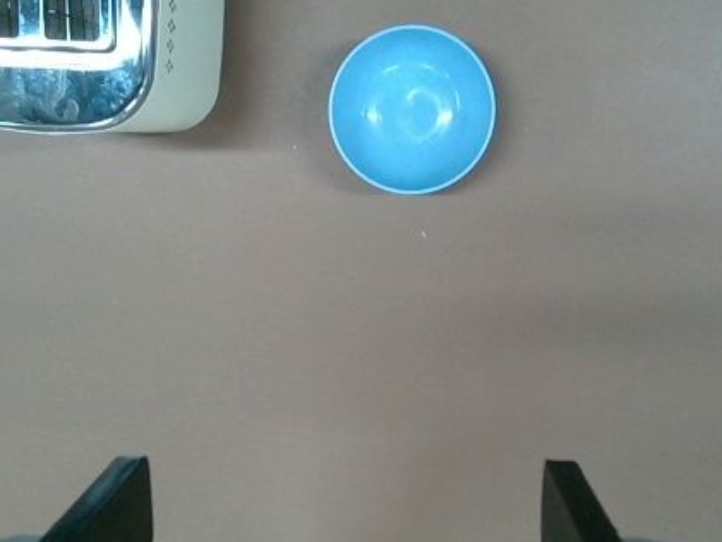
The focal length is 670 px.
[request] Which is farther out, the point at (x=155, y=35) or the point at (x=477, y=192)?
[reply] The point at (x=477, y=192)
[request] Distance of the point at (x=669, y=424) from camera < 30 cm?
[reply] Nope
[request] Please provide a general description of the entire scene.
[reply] The photo looks down on a plain surface with a blue bowl near the top and part of a cream and chrome toaster in the upper left corner. Two dark gripper fingers are visible at the bottom edge, and the area between them is largely empty.
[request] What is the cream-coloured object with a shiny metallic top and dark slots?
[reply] It is a toaster.
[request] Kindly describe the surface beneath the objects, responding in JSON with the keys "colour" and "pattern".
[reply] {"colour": "greyish brown", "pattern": "plain"}
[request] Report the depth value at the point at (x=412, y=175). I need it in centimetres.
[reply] 56.6 cm
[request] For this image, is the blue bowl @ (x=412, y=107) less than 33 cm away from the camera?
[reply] Nope
